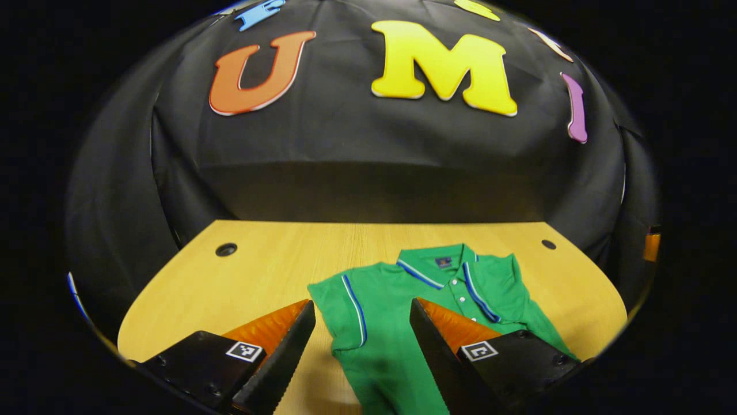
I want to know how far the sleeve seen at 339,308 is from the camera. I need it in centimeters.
That's 21.9 centimeters.
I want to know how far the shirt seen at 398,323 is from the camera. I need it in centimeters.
That's 20.0 centimeters.
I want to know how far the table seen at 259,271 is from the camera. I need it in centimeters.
That's 27.5 centimeters.
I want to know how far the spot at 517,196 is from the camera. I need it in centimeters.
That's 38.8 centimeters.
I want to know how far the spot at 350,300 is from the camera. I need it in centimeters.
That's 23.2 centimeters.
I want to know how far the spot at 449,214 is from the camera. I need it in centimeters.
That's 42.2 centimeters.
